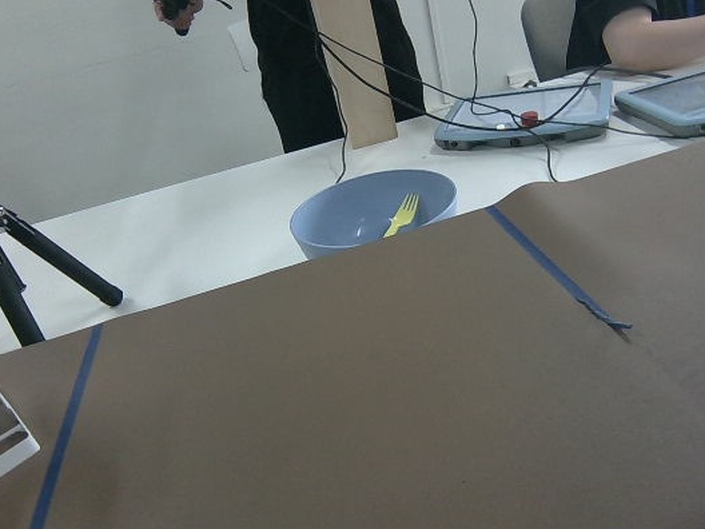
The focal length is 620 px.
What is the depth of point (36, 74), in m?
2.091
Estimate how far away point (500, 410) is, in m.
0.394
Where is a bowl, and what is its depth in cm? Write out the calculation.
Pixel: (347, 215)
Edges: (291, 231), (452, 182)
Span in the image = √((452 − 291)² + (231 − 182)²) = 168 px
Physical span ≈ 19.6 cm
Depth = focal length × physical span / span in the image = 620 × 19.6 / 168 = 72.3 cm
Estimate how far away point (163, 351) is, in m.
0.527
